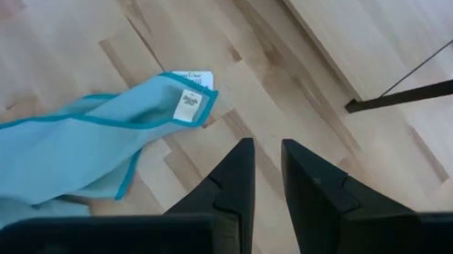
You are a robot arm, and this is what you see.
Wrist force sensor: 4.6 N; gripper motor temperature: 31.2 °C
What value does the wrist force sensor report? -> The wrist force sensor reports 4.6 N.
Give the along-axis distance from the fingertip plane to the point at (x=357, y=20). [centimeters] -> ~27.4cm
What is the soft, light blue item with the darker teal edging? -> A cloth.
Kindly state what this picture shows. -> The picture shows a black gripper over a wood-patterned surface on which a light blue cloth is lying, with part of a pale wooden object at the upper right.
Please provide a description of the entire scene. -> A light blue cloth with a teal border and white labels lies on a wood-patterned surface at the left. A pale wooden object with a dark, narrow part is visible at the upper right. The black jaws of a gripper extend into view from the bottom edge.
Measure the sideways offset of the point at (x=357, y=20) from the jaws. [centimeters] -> 12.2cm to the right
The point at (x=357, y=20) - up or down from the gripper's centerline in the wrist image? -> Up
